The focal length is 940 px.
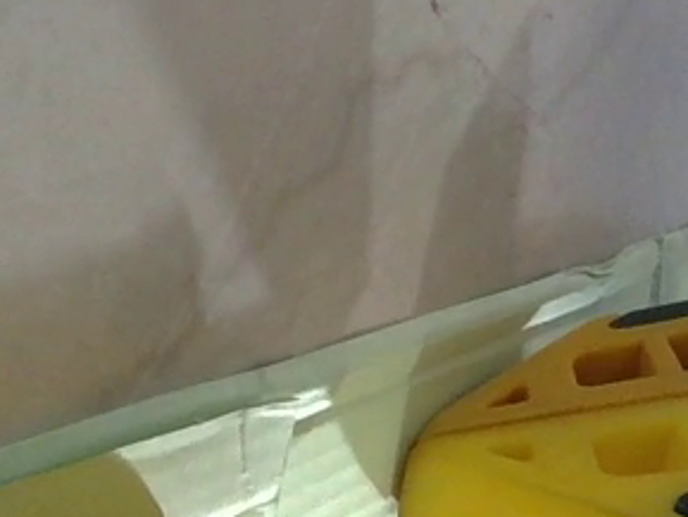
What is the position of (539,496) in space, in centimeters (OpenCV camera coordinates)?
(2.1, 2.6, 10.5)

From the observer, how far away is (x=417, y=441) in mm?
125

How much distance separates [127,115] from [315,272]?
1.24 inches

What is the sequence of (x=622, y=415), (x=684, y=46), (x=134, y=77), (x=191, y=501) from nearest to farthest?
(x=134, y=77) < (x=191, y=501) < (x=622, y=415) < (x=684, y=46)

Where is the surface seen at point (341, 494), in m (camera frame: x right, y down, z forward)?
(0.000, 0.029, 0.117)

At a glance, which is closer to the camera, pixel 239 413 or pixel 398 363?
pixel 239 413

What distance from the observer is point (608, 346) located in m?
0.134

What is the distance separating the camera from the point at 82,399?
8.1cm

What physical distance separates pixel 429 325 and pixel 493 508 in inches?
0.94

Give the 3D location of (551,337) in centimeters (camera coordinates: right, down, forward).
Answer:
(3.2, 1.2, 14.9)

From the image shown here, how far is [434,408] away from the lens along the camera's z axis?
0.128 meters

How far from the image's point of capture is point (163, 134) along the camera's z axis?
0.079 metres

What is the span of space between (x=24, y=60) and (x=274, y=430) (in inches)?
2.02

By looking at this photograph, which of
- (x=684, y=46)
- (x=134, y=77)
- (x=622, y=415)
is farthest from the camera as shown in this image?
(x=684, y=46)

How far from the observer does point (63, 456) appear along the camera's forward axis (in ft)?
0.266

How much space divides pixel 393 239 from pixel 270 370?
0.072ft

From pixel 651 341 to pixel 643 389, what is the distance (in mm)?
12

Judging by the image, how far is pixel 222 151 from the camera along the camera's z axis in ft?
0.278

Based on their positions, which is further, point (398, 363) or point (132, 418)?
point (398, 363)

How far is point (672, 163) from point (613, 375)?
4.9 cm

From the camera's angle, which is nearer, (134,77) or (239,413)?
(134,77)

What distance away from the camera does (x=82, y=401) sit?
81 millimetres

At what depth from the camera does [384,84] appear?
100 mm
